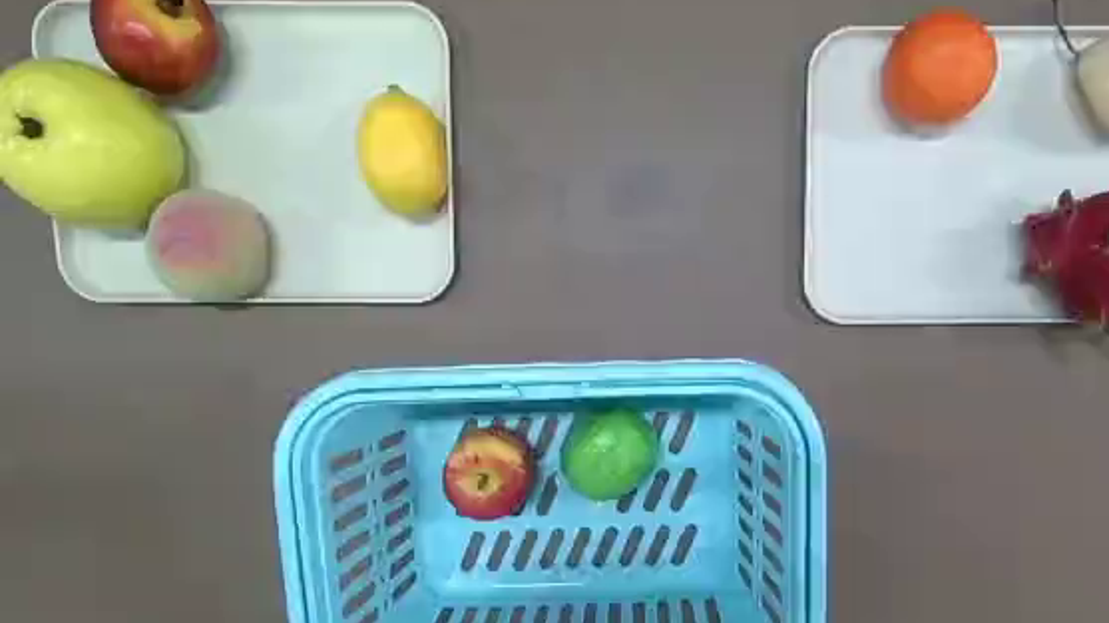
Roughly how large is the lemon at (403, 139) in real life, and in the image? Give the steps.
Real size ≈ 8.5 cm
Edges: (403, 90), (403, 213)
Size in pixels = 213 - 90 = 123 px
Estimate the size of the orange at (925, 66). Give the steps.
Real size ≈ 7.3 cm
Edges: (885, 66), (996, 66)
Size in pixels = 996 - 885 = 111 px
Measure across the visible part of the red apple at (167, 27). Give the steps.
Real size ≈ 7.6 cm
Edges: (98, 51), (212, 13)
Size in pixels = √((212 - 98)² + (51 - 13)²) = 120 px
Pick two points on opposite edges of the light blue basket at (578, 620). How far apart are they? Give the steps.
Real size ≈ 31.9 cm
Edges: (283, 562), (822, 548)
Size in pixels = √((822 - 283)² + (562 - 548)²) = 539 px
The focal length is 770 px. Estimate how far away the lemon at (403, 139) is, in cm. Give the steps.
Depth = focal length · real size / size in pixels = 770 · 8.5 / 123 = 53.2 cm
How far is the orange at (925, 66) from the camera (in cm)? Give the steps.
Depth = focal length · real size / size in pixels = 770 · 7.3 / 111 = 50.6 cm
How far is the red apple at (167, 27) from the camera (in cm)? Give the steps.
Depth = focal length · real size / size in pixels = 770 · 7.6 / 120 = 48.8 cm
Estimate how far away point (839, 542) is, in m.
0.640
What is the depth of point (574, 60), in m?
0.579
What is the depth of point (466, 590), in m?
0.639
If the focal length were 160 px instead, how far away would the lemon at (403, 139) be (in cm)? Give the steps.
Depth = focal length · real size / size in pixels = 160 · 8.5 / 123 = 11.1 cm
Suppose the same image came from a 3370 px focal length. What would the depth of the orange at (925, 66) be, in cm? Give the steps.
Depth = focal length · real size / size in pixels = 3370 · 7.3 / 111 = 221.6 cm
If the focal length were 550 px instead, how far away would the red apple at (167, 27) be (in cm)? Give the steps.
Depth = focal length · real size / size in pixels = 550 · 7.6 / 120 = 34.8 cm
